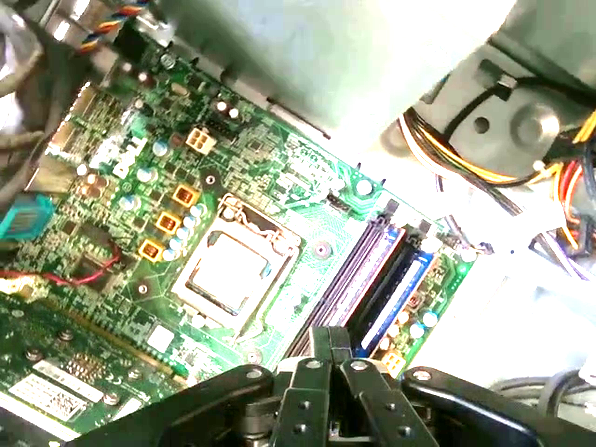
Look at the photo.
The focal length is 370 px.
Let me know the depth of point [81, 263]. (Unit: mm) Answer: 211 mm.
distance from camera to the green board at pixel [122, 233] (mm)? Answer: Looks like 212 mm.
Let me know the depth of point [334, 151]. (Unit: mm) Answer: Depth: 217 mm.
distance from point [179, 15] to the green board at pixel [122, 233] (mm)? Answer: My estimate is 120 mm.
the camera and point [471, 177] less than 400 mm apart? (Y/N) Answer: Y.
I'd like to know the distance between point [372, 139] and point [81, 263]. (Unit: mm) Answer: Roughly 176 mm.
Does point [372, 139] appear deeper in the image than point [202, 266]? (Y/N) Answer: N.
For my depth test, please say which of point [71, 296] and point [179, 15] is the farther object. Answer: Point [71, 296], it's more distant.
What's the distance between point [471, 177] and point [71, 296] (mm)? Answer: Straight line: 243 mm.
